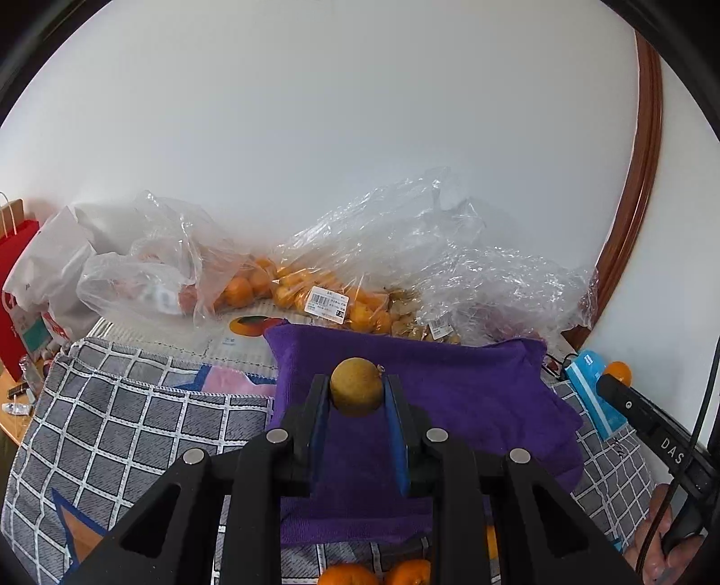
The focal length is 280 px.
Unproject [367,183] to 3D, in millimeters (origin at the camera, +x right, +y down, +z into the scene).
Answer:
(18, -192, 379)

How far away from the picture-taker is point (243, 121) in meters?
0.306

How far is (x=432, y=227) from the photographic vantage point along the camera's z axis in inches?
14.72

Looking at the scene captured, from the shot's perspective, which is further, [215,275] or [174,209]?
[215,275]

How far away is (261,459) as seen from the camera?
6.3cm

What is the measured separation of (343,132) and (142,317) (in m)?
0.373

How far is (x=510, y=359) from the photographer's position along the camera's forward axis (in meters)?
0.350

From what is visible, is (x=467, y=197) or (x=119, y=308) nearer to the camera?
(x=119, y=308)

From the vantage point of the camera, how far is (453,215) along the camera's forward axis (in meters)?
0.401

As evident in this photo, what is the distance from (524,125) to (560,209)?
188mm

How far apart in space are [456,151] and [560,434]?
1.387 ft

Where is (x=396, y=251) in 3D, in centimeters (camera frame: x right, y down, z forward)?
(5.8, -8.5, 37.8)

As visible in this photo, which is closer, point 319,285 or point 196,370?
point 196,370

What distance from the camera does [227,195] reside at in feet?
1.199

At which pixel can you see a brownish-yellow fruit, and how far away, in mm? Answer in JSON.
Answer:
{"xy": [357, 386], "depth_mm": 106}

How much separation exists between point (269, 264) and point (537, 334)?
18.72 inches

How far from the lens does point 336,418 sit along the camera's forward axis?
0.800 ft

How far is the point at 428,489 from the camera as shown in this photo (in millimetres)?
61
